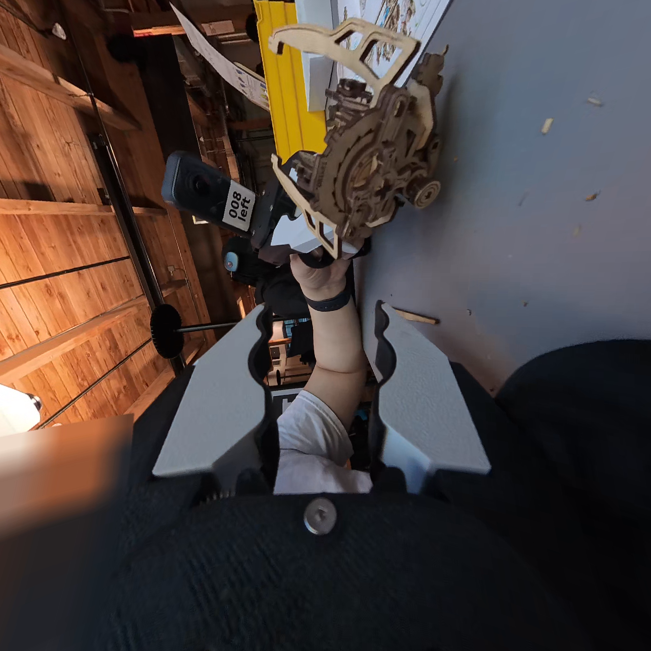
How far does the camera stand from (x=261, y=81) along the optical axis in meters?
1.03

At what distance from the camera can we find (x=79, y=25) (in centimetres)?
342.3

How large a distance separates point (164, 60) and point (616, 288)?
611.4cm

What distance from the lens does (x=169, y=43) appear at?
13.139 ft

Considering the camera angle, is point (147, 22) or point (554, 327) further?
point (147, 22)

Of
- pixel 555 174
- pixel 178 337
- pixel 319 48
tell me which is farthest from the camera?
pixel 178 337

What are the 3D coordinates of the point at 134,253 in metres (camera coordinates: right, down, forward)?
(-2.558, -0.958, 3.651)

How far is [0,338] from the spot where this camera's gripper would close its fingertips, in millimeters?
3438

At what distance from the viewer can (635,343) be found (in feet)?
0.18

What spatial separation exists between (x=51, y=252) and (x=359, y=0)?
3.89 meters

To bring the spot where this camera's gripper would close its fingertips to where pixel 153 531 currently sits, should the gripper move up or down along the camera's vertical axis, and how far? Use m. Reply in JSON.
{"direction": "down", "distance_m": 0.052}

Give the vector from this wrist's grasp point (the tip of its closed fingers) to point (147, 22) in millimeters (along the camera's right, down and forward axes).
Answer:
(-2468, -4185, 3632)

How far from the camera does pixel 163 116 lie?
4242mm

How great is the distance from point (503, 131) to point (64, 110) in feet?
16.52

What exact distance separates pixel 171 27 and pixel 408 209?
19.392ft

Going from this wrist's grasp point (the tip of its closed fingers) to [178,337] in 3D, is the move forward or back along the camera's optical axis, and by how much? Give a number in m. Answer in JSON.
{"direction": "forward", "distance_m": 1.956}

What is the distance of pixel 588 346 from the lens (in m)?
0.06

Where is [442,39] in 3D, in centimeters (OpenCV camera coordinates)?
(4.9, -12.0, 11.5)

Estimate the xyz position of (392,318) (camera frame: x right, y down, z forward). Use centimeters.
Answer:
(2.8, -0.3, 11.4)

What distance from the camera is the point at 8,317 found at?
7.720ft

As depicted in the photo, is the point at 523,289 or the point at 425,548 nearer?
the point at 425,548

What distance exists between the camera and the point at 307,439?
0.44 m

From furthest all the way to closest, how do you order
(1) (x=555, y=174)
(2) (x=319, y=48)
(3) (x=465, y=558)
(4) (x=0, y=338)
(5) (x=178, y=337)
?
1. (4) (x=0, y=338)
2. (5) (x=178, y=337)
3. (2) (x=319, y=48)
4. (1) (x=555, y=174)
5. (3) (x=465, y=558)

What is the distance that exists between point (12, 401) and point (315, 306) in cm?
204.7

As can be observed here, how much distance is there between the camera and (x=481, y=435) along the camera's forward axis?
0.07m

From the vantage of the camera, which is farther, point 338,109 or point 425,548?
point 338,109

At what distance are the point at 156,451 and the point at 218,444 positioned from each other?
14mm
